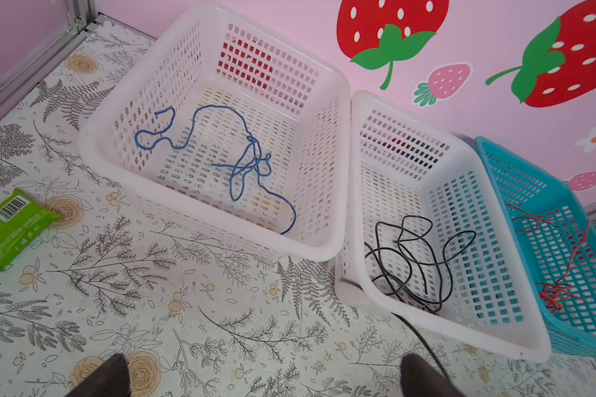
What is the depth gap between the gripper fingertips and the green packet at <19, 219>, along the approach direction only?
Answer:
Approx. 182 millimeters
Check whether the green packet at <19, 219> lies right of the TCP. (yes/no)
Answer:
No
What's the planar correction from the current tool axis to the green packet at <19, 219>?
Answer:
Left: 239 millimeters; down: 42 millimeters
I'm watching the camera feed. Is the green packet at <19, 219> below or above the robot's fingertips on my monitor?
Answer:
Above
